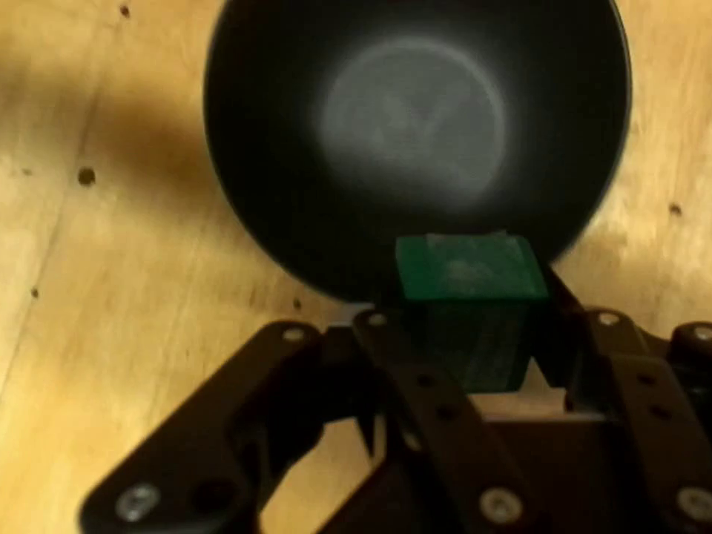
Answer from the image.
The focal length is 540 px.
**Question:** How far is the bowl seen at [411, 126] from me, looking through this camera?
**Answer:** 30.2cm

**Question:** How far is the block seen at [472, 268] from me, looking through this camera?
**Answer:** 14.3cm

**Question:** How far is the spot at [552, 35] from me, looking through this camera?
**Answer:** 26.1cm

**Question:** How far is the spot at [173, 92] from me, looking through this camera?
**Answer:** 31.8cm

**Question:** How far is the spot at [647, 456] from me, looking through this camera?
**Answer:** 7.5cm

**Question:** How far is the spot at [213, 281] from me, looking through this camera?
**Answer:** 31.2cm

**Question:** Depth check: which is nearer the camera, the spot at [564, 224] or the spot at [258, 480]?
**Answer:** the spot at [258, 480]

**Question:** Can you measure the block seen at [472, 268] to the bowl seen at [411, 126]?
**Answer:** 17.7cm

